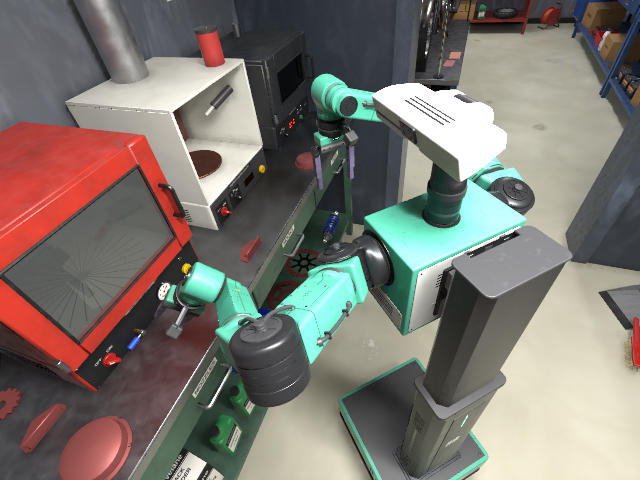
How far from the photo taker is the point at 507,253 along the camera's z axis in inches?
20.57

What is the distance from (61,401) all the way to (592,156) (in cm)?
371.9

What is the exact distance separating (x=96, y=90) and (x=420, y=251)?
1.144 m

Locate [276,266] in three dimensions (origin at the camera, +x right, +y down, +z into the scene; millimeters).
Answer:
(-160, 97, 1258)

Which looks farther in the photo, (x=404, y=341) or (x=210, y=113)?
(x=404, y=341)

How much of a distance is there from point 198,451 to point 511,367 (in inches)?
58.05

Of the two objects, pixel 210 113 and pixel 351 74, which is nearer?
pixel 210 113

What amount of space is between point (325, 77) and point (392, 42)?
3.693 feet

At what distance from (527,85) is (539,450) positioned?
156.47 inches

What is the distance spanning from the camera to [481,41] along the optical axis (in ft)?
17.150

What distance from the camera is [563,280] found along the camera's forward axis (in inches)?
79.31

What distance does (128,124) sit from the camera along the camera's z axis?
1021 mm

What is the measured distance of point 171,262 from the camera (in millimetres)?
1014

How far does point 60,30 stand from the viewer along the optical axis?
1.028 m

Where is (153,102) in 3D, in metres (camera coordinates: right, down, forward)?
(-0.477, -0.394, 0.980)

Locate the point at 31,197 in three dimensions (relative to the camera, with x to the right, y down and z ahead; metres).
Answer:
(-0.560, -0.082, 0.664)

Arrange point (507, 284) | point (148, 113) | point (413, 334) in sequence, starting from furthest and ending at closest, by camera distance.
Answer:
point (413, 334) > point (148, 113) > point (507, 284)

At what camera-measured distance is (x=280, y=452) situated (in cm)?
150.6

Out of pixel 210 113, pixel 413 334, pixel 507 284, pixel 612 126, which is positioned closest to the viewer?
pixel 507 284

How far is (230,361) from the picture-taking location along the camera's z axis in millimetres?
488

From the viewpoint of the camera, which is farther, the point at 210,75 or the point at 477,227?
the point at 210,75

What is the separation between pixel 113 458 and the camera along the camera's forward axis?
28.38 inches

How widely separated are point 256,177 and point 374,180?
3.274ft
